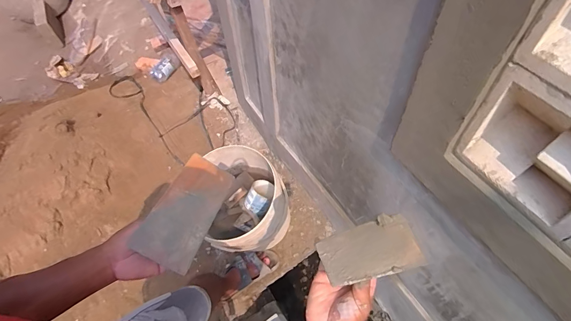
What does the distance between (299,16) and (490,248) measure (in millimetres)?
630

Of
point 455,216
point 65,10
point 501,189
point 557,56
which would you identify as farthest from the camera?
point 65,10

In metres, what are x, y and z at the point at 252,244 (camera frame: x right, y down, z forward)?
(-0.108, 0.272, 1.071)

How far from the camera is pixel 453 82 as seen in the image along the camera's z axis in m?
0.490

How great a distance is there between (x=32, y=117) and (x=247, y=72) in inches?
45.75

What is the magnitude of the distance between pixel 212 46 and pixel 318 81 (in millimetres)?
1126

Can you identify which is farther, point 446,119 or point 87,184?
point 87,184

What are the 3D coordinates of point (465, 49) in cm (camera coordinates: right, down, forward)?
(24.5, -15.1, 45.1)

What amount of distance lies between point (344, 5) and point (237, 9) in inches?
21.46

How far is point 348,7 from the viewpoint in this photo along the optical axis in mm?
621

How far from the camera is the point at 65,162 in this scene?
1.191 meters

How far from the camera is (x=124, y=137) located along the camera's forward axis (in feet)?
4.661

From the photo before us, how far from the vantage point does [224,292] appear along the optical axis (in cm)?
113.0

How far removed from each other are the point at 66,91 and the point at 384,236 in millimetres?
1984

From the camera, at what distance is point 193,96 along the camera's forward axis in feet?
5.312

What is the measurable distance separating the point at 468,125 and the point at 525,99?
0.266ft

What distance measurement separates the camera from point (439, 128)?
1.827 feet

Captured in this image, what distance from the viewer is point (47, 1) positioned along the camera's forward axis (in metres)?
1.995

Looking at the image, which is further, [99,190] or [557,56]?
[99,190]

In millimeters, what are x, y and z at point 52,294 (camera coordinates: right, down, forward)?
(-295, 170, 421)

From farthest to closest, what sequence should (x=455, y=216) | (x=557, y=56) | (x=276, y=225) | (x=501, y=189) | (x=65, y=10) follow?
(x=65, y=10), (x=276, y=225), (x=455, y=216), (x=501, y=189), (x=557, y=56)

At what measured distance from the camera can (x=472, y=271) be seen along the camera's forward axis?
0.668 metres

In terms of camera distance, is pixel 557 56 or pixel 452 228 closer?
pixel 557 56
